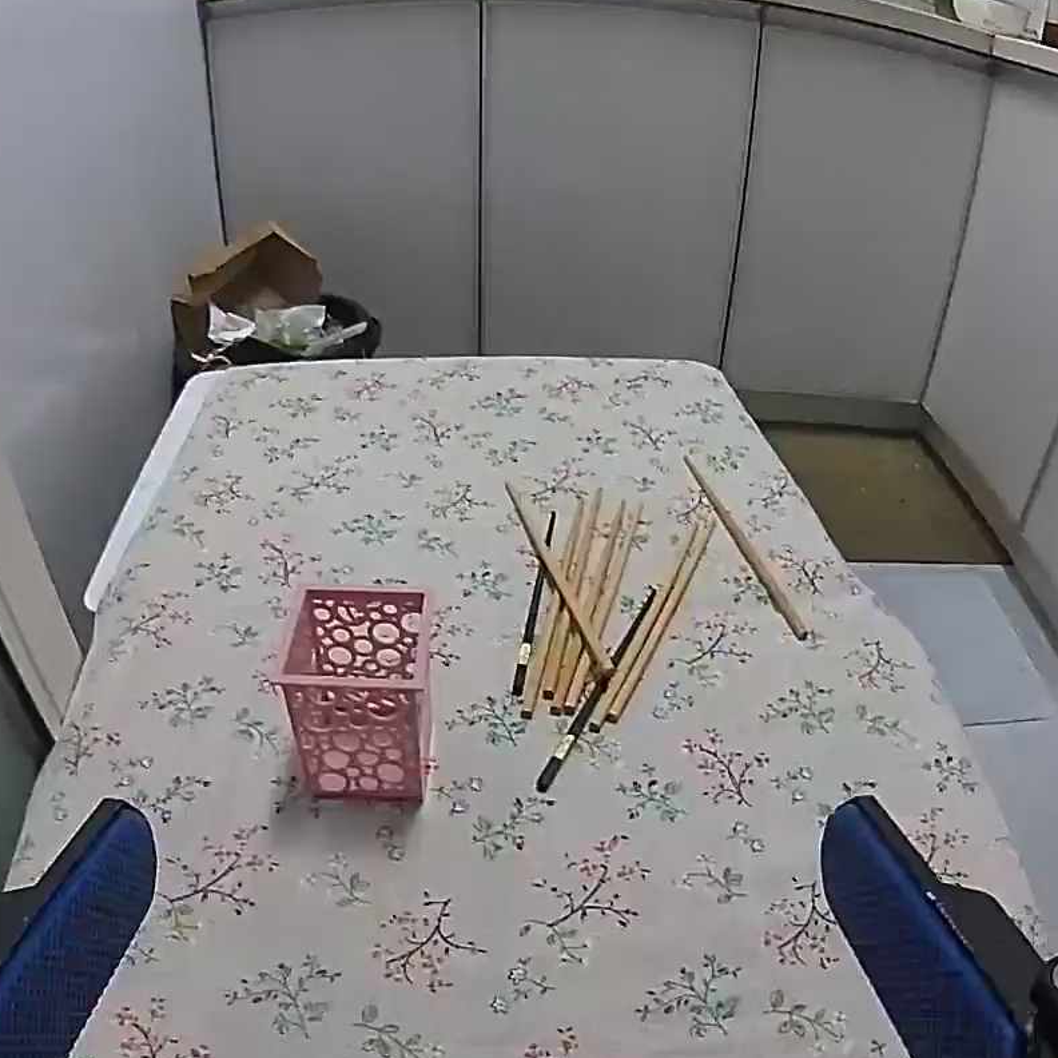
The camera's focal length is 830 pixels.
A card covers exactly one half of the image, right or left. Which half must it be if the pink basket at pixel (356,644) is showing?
Right
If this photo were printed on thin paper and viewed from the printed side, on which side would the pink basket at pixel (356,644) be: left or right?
Left
